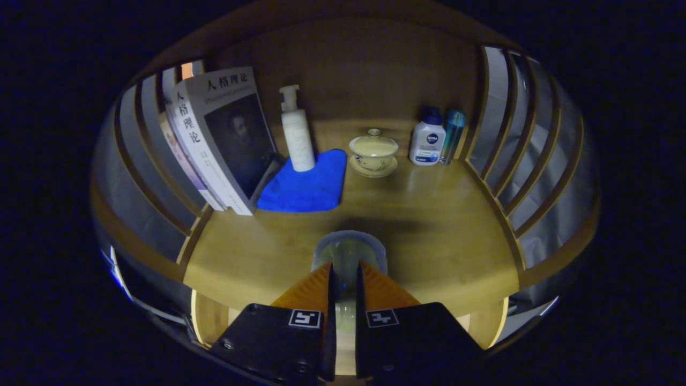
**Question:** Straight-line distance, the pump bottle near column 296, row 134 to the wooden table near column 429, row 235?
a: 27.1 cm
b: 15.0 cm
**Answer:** a: 27.1 cm

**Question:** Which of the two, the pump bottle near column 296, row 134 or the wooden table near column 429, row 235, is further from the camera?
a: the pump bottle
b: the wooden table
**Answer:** a: the pump bottle

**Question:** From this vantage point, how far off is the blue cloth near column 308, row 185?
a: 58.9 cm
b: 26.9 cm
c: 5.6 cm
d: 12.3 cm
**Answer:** b: 26.9 cm

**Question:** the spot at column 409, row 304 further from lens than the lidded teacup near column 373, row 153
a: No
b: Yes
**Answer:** a: No

